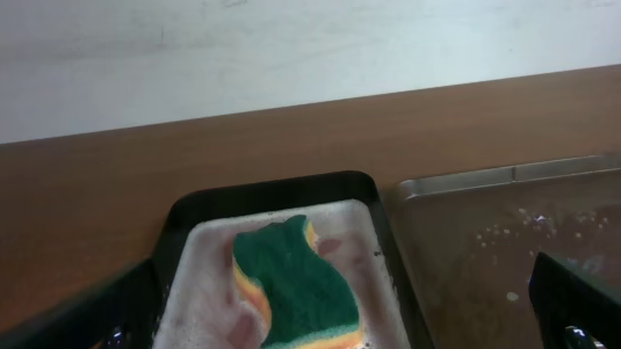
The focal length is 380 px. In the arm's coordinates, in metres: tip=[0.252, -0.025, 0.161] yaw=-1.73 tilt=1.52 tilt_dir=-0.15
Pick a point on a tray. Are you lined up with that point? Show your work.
Tray: pixel (614, 210)
Going straight down, the gripper lands: below the image
Error right in the image ≈ 0.245 m
Error up in the image ≈ 0.215 m
Image right, in the arm's axes = (cos(yaw), sin(yaw)) = (cos(-1.73), sin(-1.73)) = (-0.159, -0.987)
Image up, in the arm's axes = (-sin(yaw), cos(yaw)) = (0.987, -0.159)
Move = error right · image right + error up · image up = 0.245 · (-0.159, -0.987) + 0.215 · (0.987, -0.159) = (0.173, -0.276) m
Goal = tip + move = (0.252, -0.025) + (0.173, -0.276) = (0.425, -0.301) m
Distance to move = √(0.173² + (-0.276)²) = 0.326 m
Lined up (within 0.02 m)? 0.326 ≥ 0.02, so no
